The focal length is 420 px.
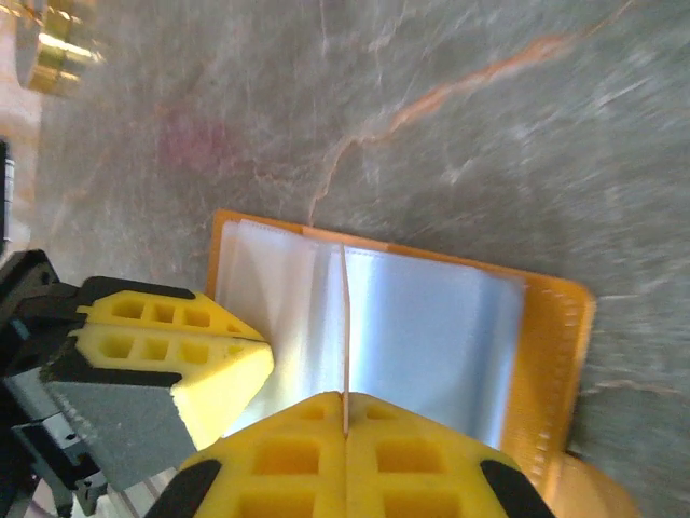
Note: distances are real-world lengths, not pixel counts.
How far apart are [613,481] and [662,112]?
0.08 metres

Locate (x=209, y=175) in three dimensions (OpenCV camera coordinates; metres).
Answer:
(-0.072, -0.041, 0.216)

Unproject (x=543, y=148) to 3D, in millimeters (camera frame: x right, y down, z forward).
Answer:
(48, -27, 104)

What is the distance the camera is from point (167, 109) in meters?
0.25

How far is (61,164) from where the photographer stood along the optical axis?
0.41m

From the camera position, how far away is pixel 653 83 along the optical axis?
0.293ft

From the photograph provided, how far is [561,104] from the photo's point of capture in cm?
10.2

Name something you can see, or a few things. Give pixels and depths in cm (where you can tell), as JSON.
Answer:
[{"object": "wallet", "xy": [431, 336], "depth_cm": 11.6}, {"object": "gold card", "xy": [346, 325]}]

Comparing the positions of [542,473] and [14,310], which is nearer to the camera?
[542,473]

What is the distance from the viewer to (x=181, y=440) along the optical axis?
5.43 inches

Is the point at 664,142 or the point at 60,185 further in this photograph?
the point at 60,185

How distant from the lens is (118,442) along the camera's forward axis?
133 mm

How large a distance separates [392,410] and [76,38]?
1.562ft

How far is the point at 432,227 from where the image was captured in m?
0.12

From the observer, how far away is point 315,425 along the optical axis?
74 mm

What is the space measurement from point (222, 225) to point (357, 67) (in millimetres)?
96

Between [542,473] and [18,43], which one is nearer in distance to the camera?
[542,473]

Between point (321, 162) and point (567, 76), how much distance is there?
0.09 metres
